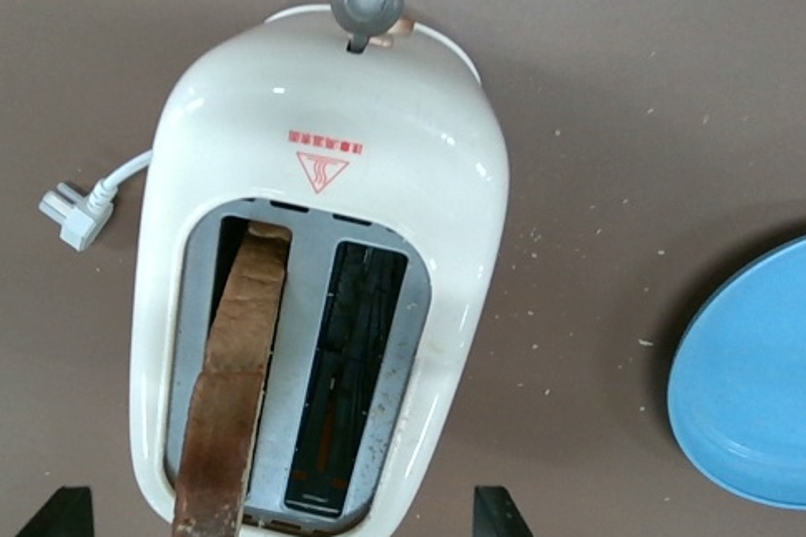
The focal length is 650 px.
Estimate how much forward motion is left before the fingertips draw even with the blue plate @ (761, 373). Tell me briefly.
The blue plate @ (761, 373) is 229 mm ahead.

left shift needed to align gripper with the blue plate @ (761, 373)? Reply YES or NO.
NO

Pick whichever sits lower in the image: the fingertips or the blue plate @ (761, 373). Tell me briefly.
In the image, the fingertips appear lower than the blue plate @ (761, 373).

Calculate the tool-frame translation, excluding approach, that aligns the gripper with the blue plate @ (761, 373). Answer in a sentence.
It's 279 mm right and 30 mm down in the gripper's frame.

